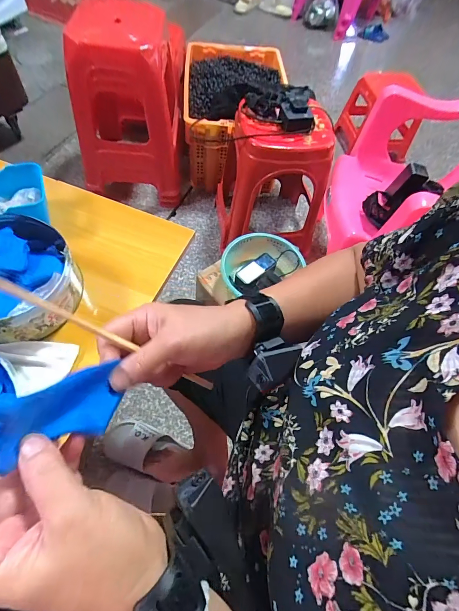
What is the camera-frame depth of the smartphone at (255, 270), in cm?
95.5
